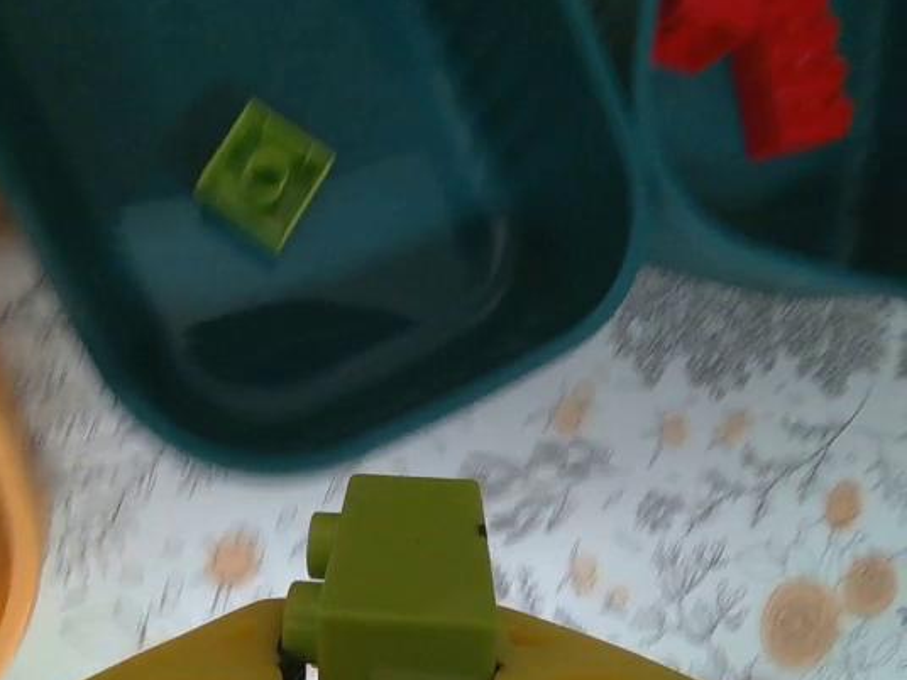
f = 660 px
> depth from camera for the green lego at (266, 171)
(in mm) Roughly is fine. Tell me briefly.
About 208 millimetres.
> how wide the green lego at (266, 171) is in mm? Roughly is fine. Tell me briefly.
I'd put it at 31 millimetres.
